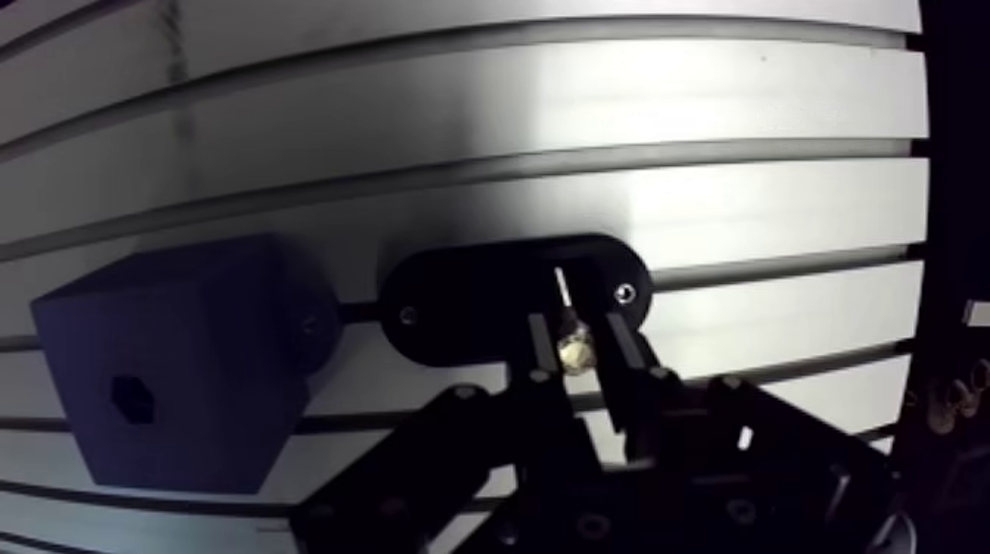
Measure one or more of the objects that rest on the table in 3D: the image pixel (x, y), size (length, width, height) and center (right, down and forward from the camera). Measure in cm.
- blue box: [181, 369], [9.3, 7.5, 7.0], [-10.7, 2.7, 18.6] cm

